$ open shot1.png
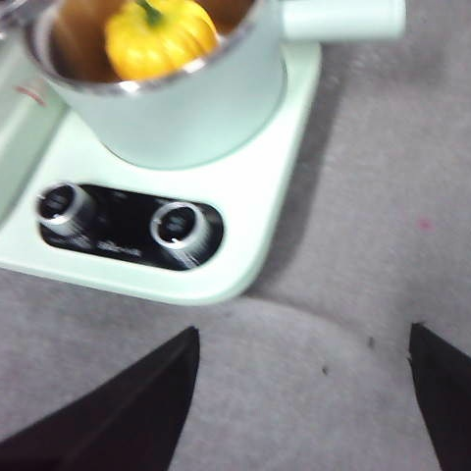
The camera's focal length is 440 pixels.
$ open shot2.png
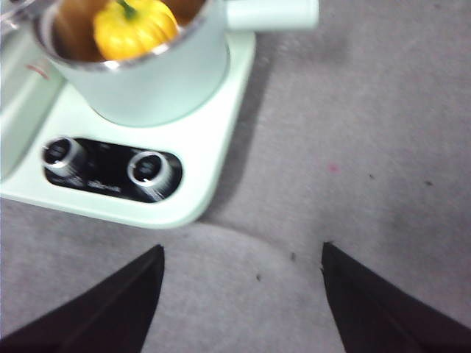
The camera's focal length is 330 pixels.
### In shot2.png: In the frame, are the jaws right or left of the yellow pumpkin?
right

